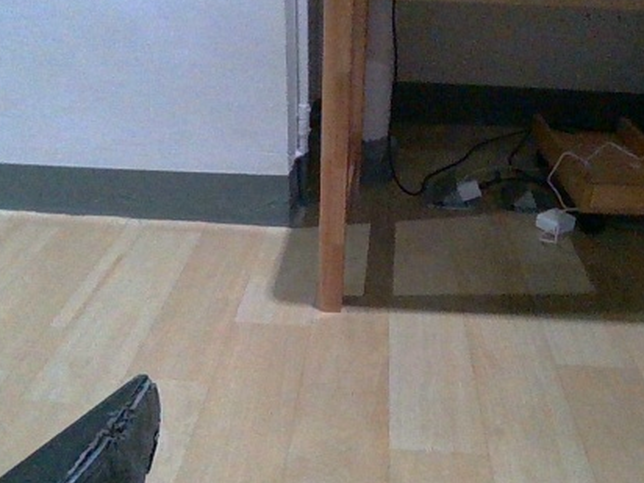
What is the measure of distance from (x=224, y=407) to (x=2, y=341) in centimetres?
37.4

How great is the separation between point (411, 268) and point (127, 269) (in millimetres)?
512

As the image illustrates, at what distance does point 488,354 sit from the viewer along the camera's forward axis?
0.92 metres

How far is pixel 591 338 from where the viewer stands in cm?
95.6

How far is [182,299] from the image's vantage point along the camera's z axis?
3.429ft

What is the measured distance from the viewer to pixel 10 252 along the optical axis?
1.18m

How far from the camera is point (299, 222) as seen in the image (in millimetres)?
1296

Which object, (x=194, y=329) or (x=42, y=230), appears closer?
(x=194, y=329)

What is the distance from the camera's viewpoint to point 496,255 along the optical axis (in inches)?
46.70

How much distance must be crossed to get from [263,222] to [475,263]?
434 mm

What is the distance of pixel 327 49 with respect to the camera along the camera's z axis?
2.647 feet

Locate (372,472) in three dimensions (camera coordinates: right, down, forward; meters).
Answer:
(0.060, 0.272, 0.719)

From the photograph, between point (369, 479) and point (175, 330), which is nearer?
point (369, 479)

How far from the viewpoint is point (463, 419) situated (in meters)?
0.80

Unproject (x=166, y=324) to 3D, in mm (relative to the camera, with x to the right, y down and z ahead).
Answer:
(-242, 130, 981)

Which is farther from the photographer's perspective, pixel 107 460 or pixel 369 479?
pixel 369 479

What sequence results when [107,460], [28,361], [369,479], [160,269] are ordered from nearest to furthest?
[107,460], [369,479], [28,361], [160,269]

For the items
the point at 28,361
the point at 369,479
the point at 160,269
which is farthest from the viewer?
the point at 160,269

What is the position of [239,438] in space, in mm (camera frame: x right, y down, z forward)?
(-102, 245, 769)

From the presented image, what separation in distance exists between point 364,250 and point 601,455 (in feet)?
1.91

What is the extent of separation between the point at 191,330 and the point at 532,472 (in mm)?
534

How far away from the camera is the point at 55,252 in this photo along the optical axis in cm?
118.3

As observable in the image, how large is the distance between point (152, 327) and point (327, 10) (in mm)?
532
